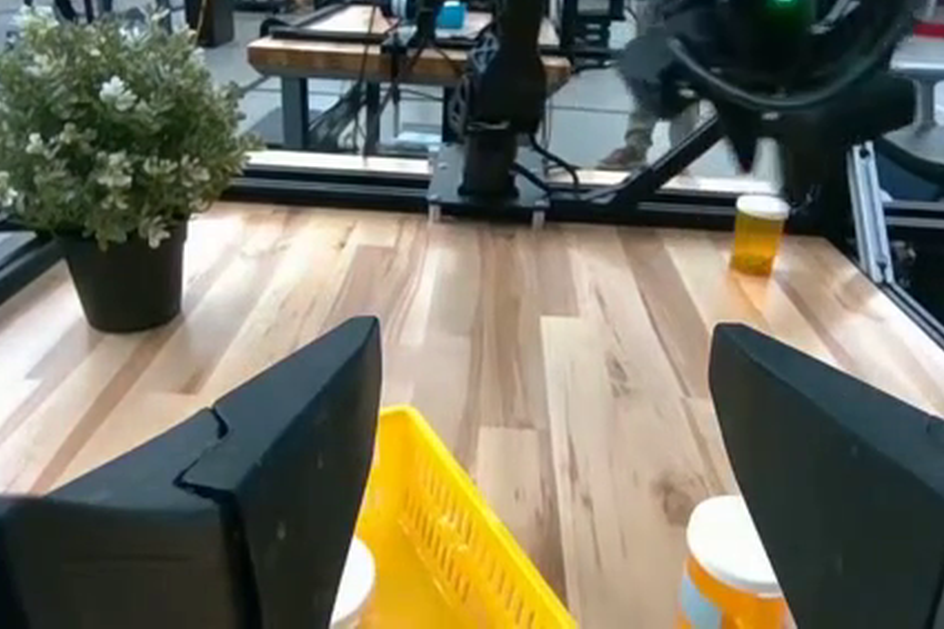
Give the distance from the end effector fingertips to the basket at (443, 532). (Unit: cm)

Estimated at 24.0 centimeters.

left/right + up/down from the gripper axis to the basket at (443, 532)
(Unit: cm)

It's 3.2 centimeters to the left and 17.8 centimeters down in the gripper's frame.

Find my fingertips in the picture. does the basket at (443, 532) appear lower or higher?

In the picture, the basket at (443, 532) appears lower than the fingertips.

